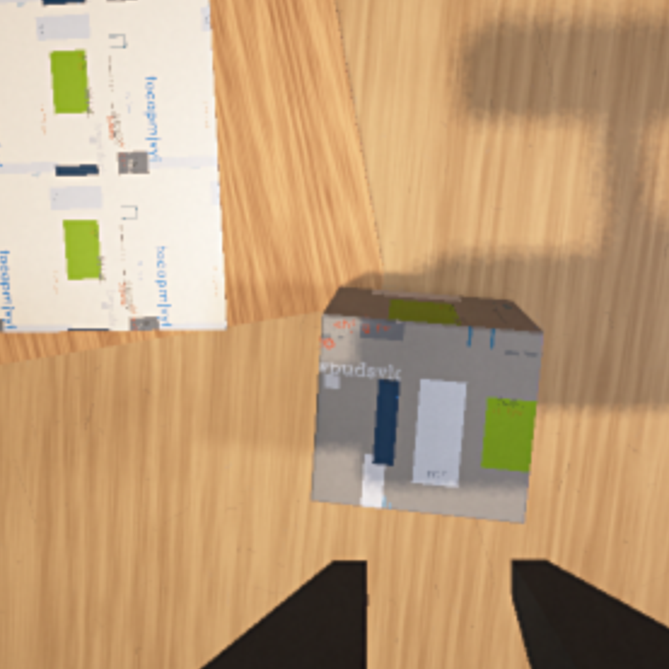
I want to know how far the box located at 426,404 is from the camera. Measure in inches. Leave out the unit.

7.0

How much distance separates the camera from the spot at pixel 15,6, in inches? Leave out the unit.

8.3

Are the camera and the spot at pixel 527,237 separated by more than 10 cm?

Yes.

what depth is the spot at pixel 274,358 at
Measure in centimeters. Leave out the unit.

23.4

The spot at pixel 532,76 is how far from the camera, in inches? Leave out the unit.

7.8

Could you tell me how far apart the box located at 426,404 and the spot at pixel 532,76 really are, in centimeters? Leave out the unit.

11.9

